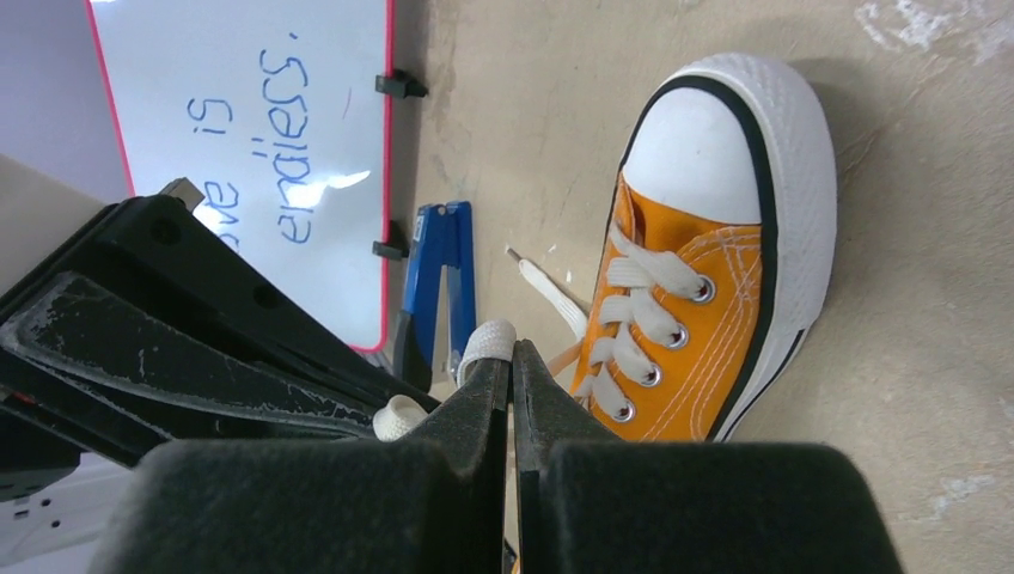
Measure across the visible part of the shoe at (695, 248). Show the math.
True span ≈ 7.2 cm
Edges: (608, 229), (829, 278)
Span in the image = √((829 - 608)² + (278 - 229)²) = 226 px
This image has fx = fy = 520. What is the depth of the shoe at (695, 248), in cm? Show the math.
Distance = focal length × true span / span in the image = 520 × 7.2 / 226 = 16.6 cm
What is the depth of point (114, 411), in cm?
14.3
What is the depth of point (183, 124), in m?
0.499
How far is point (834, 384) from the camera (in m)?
0.170
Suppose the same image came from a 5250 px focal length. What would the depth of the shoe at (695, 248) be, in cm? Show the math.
Distance = focal length × true span / span in the image = 5250 × 7.2 / 226 = 167.3 cm
